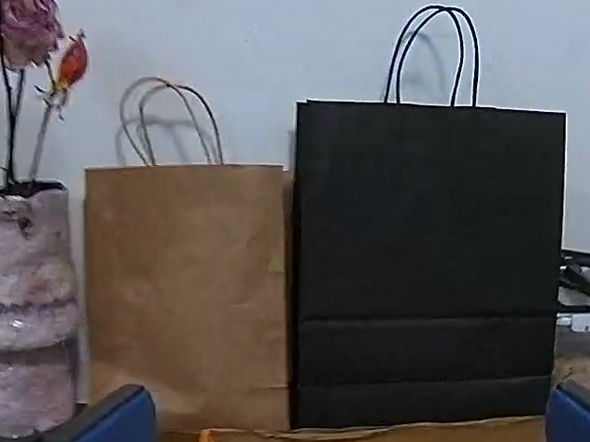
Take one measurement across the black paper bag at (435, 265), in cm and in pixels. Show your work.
Real size ~ 25.2 cm
Edges: (295, 264), (557, 267)
Apparent size = sqrt((557 - 295)**2 + (267 - 264)**2) = 262 px
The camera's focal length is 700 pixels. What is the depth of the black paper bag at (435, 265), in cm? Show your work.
Depth = focal length * real size / apparent size = 700 * 25.2 / 262 = 67.3 cm
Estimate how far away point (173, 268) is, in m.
0.659
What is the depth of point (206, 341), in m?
0.657
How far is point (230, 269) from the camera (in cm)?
65.8
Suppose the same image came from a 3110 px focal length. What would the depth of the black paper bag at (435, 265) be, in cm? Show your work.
Depth = focal length * real size / apparent size = 3110 * 25.2 / 262 = 299.1 cm
